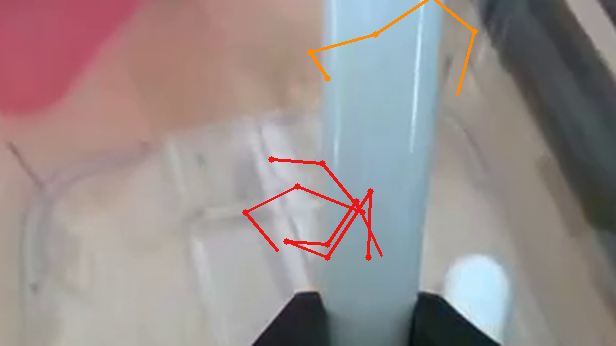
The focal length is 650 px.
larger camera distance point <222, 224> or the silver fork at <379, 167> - point <222, 224>
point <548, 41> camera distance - 22.1 cm
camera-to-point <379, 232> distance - 9.7 cm
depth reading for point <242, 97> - 22.3 cm
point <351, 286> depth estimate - 10.0 cm
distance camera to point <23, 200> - 20.4 cm
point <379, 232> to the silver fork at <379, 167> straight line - 1.0 cm
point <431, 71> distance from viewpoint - 9.5 cm
